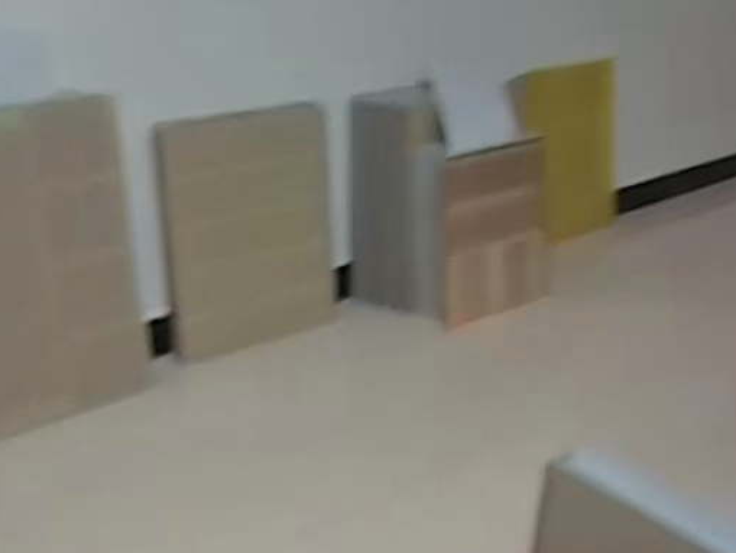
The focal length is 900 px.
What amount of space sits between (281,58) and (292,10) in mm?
120

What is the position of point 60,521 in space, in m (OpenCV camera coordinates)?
(-0.537, 0.428, 1.547)

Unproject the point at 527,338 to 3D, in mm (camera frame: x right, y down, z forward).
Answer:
(326, 126, 1869)

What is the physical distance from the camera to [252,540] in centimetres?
167.3

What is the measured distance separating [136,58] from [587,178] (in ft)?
3.900

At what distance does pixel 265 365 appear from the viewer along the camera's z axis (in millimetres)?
1886

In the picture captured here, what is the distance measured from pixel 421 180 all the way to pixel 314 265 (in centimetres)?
30.5

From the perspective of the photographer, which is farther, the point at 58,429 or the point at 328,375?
the point at 328,375

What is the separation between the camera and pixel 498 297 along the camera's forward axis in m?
2.091

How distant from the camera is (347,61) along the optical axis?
229.0 centimetres

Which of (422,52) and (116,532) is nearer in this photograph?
(116,532)

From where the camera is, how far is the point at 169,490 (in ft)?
5.468

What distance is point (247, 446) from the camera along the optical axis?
1.809 metres

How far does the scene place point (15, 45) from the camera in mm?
1848

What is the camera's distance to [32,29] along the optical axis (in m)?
1.860

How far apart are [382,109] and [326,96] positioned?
1.092ft

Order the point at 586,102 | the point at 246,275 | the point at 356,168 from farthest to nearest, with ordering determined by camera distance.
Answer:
the point at 586,102 > the point at 356,168 > the point at 246,275

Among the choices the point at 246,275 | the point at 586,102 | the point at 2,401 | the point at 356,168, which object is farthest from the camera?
the point at 586,102

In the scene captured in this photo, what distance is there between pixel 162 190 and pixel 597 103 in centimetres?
118.8

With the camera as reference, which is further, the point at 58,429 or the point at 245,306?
the point at 245,306

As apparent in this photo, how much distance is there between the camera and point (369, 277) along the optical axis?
210.3 cm

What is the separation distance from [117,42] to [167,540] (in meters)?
1.089

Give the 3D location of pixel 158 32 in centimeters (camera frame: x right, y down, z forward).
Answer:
(-48.3, -56.2, 205.6)
